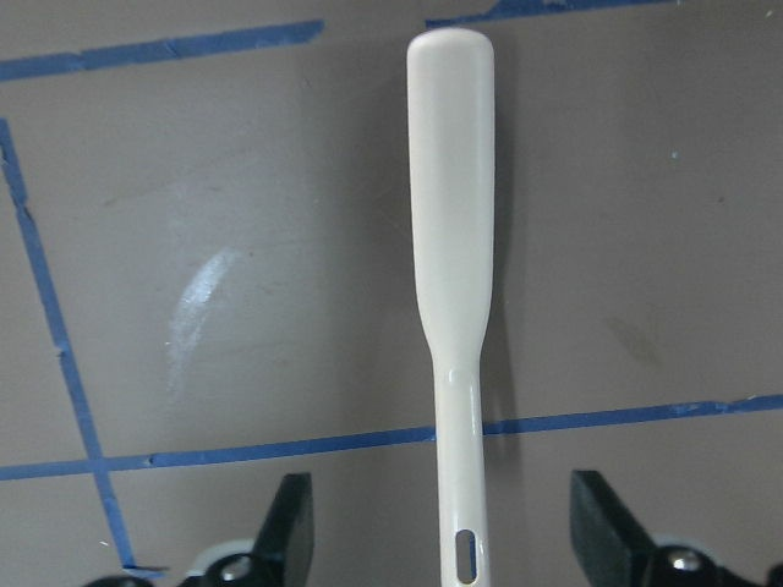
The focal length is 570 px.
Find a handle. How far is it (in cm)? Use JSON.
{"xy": [449, 60], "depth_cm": 25.0}
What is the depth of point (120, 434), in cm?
36.3
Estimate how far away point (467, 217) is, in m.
0.269
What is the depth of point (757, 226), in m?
0.321
